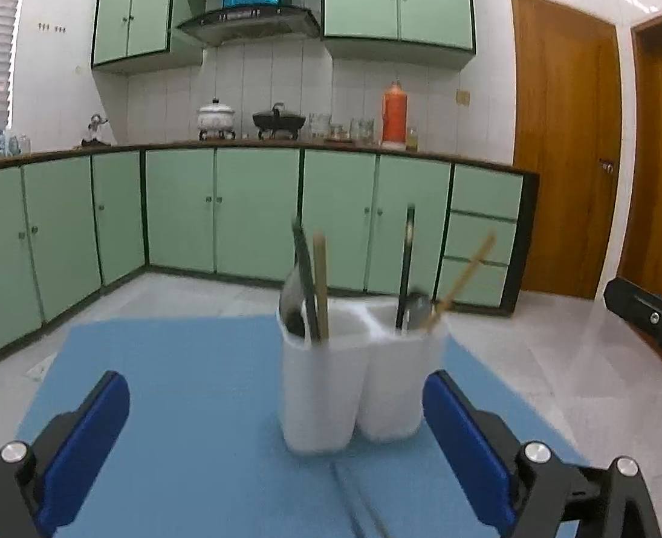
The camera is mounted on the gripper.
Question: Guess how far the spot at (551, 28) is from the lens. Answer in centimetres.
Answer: 179.0

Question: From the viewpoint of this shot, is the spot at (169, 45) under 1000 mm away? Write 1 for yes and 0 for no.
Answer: 0

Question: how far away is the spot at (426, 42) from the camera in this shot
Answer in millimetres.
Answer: 1601

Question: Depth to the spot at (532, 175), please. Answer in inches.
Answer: 64.3

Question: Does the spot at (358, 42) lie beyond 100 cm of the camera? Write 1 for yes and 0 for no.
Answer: 1

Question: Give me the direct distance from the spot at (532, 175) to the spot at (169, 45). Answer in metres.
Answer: 2.145

